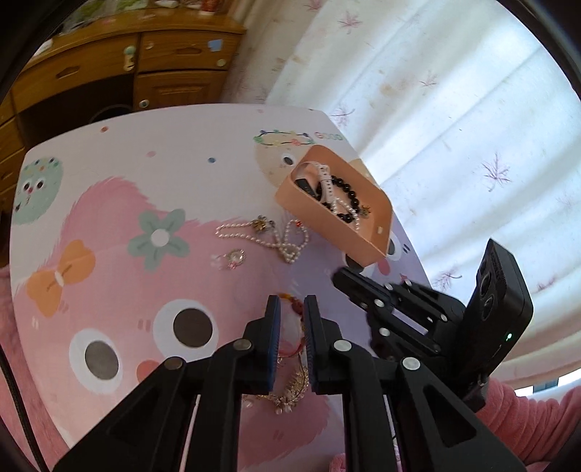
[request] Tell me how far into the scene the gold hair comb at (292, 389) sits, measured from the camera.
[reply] 218 mm.
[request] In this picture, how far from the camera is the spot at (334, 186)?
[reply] 378 mm.
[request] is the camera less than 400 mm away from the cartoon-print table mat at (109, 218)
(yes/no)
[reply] Yes.
